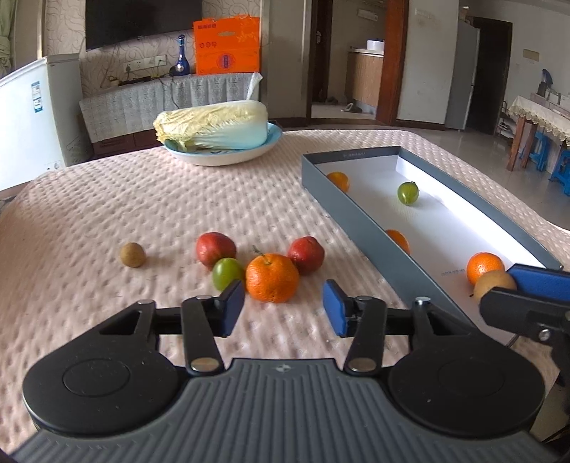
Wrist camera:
Pixel (467, 256) vs pixel (174, 30), which is nearer the lens? Return JSON. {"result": "pixel (467, 256)"}
Which of pixel (306, 76) and pixel (483, 304) is at the front, depth-wise? Return JSON. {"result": "pixel (483, 304)"}
From where this photo was taken, how far away is pixel (427, 255) in inches? Return JSON. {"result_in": 9.3}
How far is pixel (390, 219) from me, looking through this camera in inches? Return JSON. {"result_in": 11.2}
Tell me how far into the scene pixel (406, 404) sits, measured from the camera. Measure in inches. Return JSON. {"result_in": 1.7}
